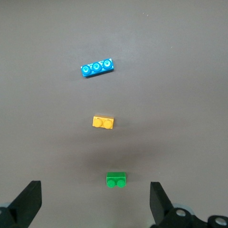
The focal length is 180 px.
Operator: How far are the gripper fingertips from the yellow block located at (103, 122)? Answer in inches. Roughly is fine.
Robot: 16 in.
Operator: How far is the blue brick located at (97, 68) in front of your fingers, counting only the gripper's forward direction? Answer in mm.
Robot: 386 mm.
